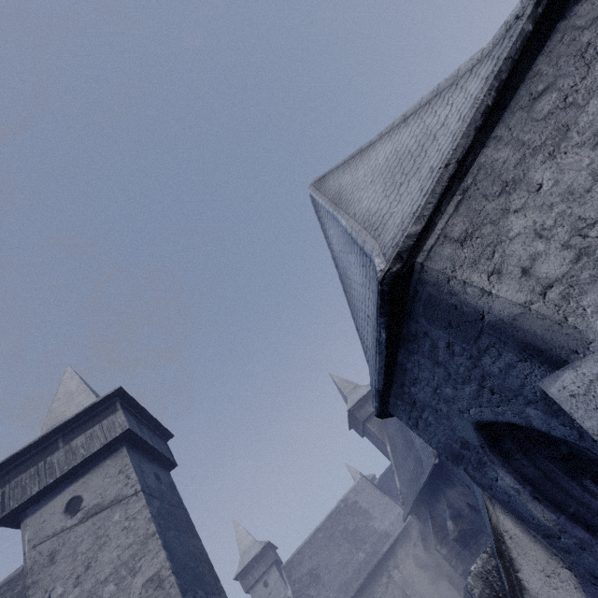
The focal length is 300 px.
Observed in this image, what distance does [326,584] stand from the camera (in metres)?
27.2

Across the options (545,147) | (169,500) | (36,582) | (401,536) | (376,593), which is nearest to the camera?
(545,147)

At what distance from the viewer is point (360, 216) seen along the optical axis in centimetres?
435

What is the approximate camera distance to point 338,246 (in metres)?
5.67

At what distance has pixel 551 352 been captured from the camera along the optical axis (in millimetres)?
2215

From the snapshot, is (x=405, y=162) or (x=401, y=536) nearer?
(x=405, y=162)

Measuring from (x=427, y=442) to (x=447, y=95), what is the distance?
14.4 feet

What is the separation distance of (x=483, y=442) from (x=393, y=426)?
2073cm

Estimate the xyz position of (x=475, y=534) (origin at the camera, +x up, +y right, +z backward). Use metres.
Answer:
(-11.34, 8.46, -14.37)

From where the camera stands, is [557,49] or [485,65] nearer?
[557,49]

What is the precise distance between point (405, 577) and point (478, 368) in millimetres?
33837

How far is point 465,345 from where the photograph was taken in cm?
277

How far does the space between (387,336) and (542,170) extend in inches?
78.0

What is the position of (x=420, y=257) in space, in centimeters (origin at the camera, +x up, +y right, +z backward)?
(38, 111, -273)

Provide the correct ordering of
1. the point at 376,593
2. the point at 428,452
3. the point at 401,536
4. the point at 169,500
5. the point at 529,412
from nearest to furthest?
1. the point at 529,412
2. the point at 169,500
3. the point at 428,452
4. the point at 376,593
5. the point at 401,536

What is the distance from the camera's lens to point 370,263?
12.3 ft

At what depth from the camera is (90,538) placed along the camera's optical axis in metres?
7.98

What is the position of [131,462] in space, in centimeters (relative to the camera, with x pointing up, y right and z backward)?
(-506, -518, -923)

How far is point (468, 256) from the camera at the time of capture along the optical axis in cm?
249

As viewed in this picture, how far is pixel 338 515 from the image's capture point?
32.6 meters

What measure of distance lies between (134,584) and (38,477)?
14.5ft

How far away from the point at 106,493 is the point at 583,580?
10.6m

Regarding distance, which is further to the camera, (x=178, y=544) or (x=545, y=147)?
(x=178, y=544)
